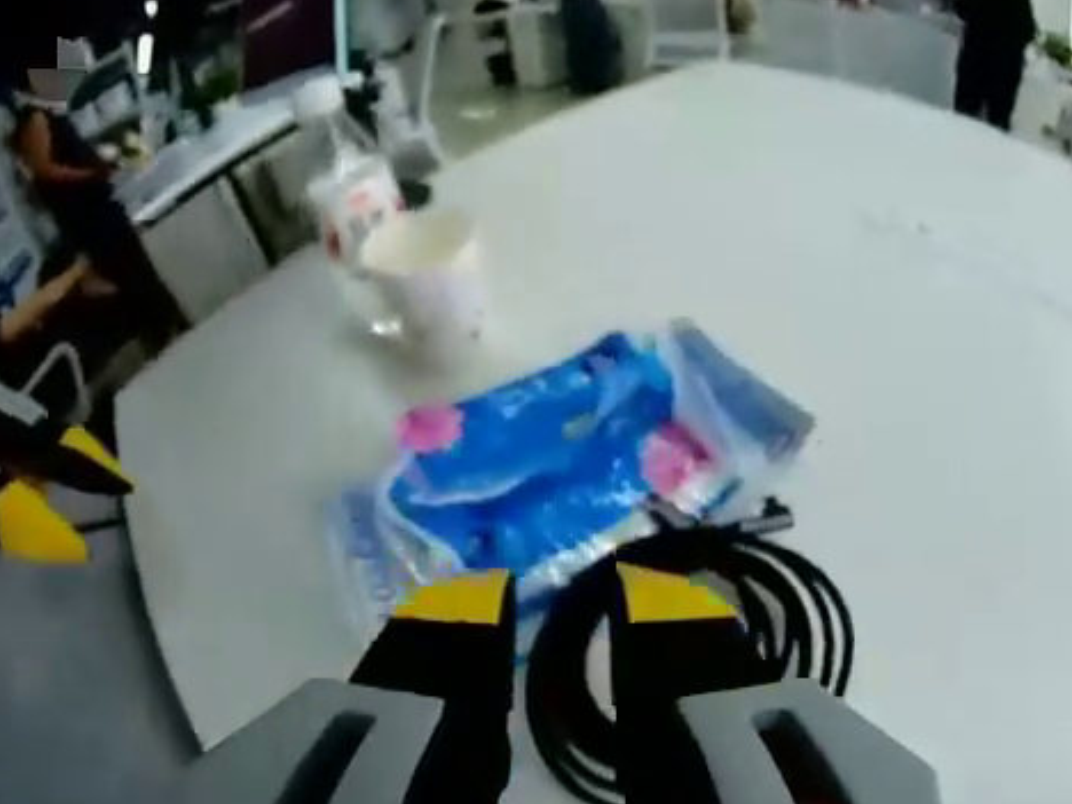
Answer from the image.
Tell me how wide the paper cup @ column 440, row 239 is. Measure in inches.
=> 2.1 inches.
Checking: how far is the paper cup @ column 440, row 239 from my camera right now, in inches?
=> 10.1 inches.
